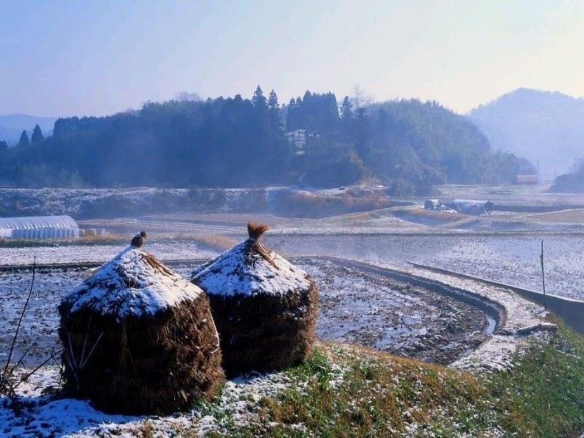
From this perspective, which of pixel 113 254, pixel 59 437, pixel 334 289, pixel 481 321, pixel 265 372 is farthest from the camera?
pixel 113 254

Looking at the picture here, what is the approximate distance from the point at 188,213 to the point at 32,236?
3265cm

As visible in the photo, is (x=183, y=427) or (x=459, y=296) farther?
(x=459, y=296)

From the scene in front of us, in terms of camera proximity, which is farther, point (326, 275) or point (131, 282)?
point (326, 275)

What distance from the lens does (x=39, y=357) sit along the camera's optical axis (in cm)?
1403

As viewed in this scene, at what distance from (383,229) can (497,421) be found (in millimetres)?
37942

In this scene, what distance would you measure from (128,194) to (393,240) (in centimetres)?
4619

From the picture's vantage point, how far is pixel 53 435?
6961 millimetres

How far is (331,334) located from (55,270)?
1331 centimetres

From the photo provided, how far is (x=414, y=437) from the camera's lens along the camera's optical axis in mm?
10242

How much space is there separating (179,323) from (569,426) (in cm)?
942

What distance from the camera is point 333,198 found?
75.7 metres

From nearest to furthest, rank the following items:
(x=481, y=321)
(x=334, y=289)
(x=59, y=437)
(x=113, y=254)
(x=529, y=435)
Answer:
(x=59, y=437) < (x=529, y=435) < (x=481, y=321) < (x=334, y=289) < (x=113, y=254)

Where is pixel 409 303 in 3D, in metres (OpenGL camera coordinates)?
(4.09, -2.96, -22.75)

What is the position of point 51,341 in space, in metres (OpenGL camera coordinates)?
(-5.64, -2.89, -15.30)

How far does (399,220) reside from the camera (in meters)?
59.6

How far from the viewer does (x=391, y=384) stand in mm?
11211

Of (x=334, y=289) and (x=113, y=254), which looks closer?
(x=334, y=289)

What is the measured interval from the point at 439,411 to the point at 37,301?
45.3 feet

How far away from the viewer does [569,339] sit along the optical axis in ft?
59.1

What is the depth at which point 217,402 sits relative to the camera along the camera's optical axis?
8.58 m

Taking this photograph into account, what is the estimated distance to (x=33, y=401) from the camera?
7785 mm

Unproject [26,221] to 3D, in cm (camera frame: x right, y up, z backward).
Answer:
(-1958, -16, -4800)
